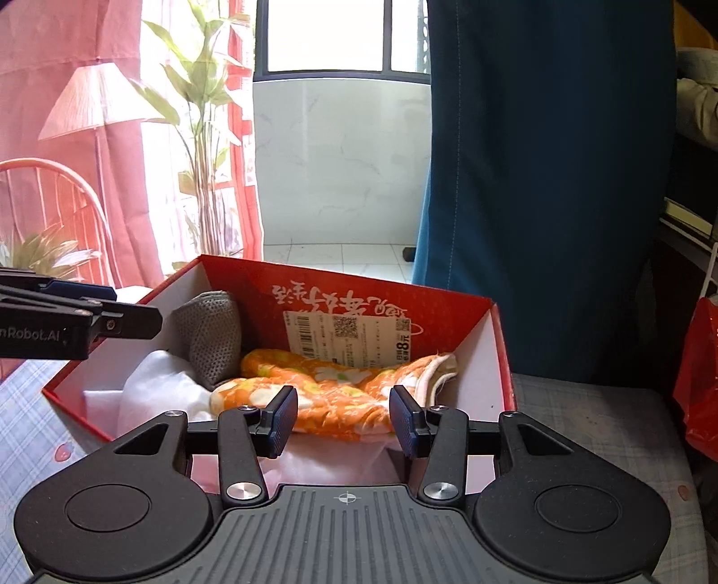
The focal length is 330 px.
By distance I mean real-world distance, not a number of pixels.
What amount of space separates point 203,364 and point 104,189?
44.2 cm

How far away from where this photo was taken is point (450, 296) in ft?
0.936

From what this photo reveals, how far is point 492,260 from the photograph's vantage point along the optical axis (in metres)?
0.338

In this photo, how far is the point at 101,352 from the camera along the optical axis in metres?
0.219

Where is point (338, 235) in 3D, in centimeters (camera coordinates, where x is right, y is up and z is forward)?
(-2.4, 47.9, 200.4)

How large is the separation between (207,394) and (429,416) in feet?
0.670

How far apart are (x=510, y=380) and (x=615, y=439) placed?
24.9cm

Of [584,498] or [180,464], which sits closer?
[584,498]

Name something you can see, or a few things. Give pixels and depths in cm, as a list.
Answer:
- red cardboard box (498,347): 23.1 cm
- checked bedsheet (597,426): 29.7 cm
- grey knitted cloth (211,337): 29.0 cm
- orange floral cloth (332,395): 22.9 cm
- white cloth (157,391): 23.1 cm

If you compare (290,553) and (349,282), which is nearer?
(290,553)

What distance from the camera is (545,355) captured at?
0.364m

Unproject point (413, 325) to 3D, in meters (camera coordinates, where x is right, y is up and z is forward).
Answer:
(0.066, -0.010, 0.308)

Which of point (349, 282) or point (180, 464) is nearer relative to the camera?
point (180, 464)

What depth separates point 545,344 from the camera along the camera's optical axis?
0.356 meters

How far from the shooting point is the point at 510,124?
257 millimetres

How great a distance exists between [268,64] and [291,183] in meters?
0.783

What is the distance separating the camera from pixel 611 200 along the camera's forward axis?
0.762 ft

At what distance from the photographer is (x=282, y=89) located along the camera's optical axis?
1533mm
